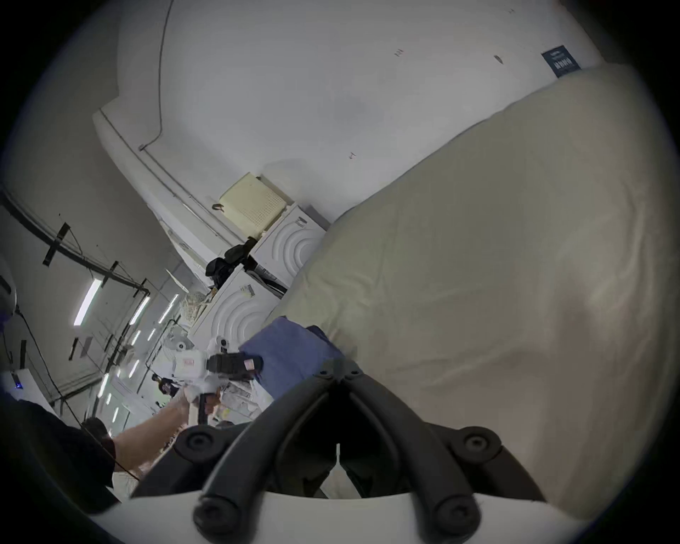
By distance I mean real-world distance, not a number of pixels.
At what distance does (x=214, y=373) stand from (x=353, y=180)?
1.244m

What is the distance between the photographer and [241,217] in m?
1.392

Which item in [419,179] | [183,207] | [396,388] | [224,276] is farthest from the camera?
[183,207]

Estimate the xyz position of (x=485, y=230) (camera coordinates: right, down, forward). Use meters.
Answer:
(0.218, -0.064, 0.248)

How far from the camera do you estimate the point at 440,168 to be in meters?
0.569

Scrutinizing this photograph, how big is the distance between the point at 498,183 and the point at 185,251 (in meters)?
3.464

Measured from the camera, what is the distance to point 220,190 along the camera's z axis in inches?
77.35

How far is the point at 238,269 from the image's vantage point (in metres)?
1.147

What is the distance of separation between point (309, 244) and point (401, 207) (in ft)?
3.120

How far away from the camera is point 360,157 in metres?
1.054

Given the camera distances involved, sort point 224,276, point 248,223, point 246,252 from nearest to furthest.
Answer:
1. point 224,276
2. point 246,252
3. point 248,223

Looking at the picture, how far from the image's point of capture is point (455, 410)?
0.459 ft

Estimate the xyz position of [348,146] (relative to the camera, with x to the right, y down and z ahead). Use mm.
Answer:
(50, -734, 1025)

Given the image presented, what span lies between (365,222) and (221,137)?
5.212ft

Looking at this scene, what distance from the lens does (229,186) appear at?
6.009 feet

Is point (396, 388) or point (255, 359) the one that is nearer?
point (396, 388)

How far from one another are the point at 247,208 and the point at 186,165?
4.893ft

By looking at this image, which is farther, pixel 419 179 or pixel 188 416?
pixel 419 179

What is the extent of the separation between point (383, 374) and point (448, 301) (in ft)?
0.421

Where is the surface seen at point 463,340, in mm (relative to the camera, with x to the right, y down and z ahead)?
(133, 74, 184)

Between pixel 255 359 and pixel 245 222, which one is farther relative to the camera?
pixel 245 222

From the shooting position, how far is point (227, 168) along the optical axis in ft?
5.331

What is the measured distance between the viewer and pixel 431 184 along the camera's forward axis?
52.9cm
